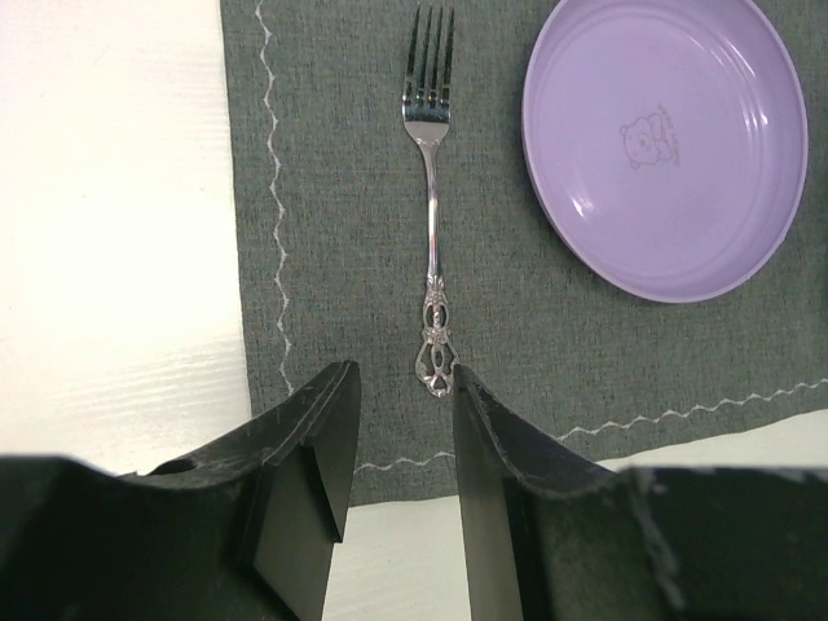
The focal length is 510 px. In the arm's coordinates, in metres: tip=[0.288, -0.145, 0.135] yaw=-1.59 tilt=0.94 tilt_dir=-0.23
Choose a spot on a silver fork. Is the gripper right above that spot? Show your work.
Silver fork: pixel (427, 110)
Where the gripper would land: (350, 350)
Gap right in the image: about 0.041 m
Gap up in the image: about 0.131 m
Image right, in the arm's axes = (cos(yaw), sin(yaw)) = (cos(-1.59), sin(-1.59)) = (-0.019, -1.000)
Image up, in the arm's axes = (-sin(yaw), cos(yaw)) = (1.000, -0.019)
Move = gap right * image right + gap up * image up = 0.041 * (-0.019, -1.000) + 0.131 * (1.000, -0.019) = (0.130, -0.043) m
Target = tip + move = (0.288, -0.145) + (0.130, -0.043) = (0.418, -0.188) m
Distance to move = sqrt(0.130^2 + (-0.043)^2) = 0.137 m
Lined up (within 0.02 m)? 0.137 >= 0.02, so no
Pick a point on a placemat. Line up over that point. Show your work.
Placemat: pixel (619, 374)
Where the gripper would land: (350, 350)
Gap right in the image: about 0.166 m
Gap up in the image: about -0.017 m
Image right, in the arm's axes = (cos(yaw), sin(yaw)) = (cos(-1.59), sin(-1.59)) = (-0.019, -1.000)
Image up, in the arm's axes = (-sin(yaw), cos(yaw)) = (1.000, -0.019)
Move = gap right * image right + gap up * image up = 0.166 * (-0.019, -1.000) + (-0.017) * (1.000, -0.019) = (-0.020, -0.166) m
Target = tip + move = (0.288, -0.145) + (-0.020, -0.166) = (0.268, -0.311) m
Distance to move = sqrt((-0.020)^2 + (-0.166)^2) = 0.167 m
Lined up before the move (within 0.02 m)? 0.167 >= 0.02, so no
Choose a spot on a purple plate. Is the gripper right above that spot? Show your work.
Purple plate: pixel (665, 123)
Where the gripper would land: (350, 350)
Gap right in the image: about 0.196 m
Gap up in the image: about 0.141 m
Image right, in the arm's axes = (cos(yaw), sin(yaw)) = (cos(-1.59), sin(-1.59)) = (-0.019, -1.000)
Image up, in the arm's axes = (-sin(yaw), cos(yaw)) = (1.000, -0.019)
Move = gap right * image right + gap up * image up = 0.196 * (-0.019, -1.000) + 0.141 * (1.000, -0.019) = (0.137, -0.199) m
Target = tip + move = (0.288, -0.145) + (0.137, -0.199) = (0.425, -0.344) m
Distance to move = sqrt(0.137^2 + (-0.199)^2) = 0.242 m
Lined up (within 0.02 m)? 0.242 >= 0.02, so no
